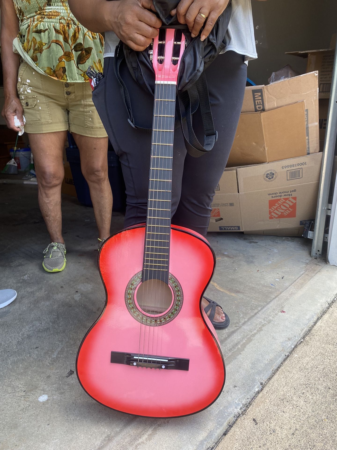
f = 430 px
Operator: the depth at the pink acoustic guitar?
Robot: Maybe 109.3 centimeters.
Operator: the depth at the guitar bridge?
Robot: Maybe 104.7 centimeters.
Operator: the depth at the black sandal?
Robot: Maybe 141.5 centimeters.
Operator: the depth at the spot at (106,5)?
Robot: Maybe 102.5 centimeters.
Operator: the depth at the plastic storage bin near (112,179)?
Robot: Maybe 257.1 centimeters.
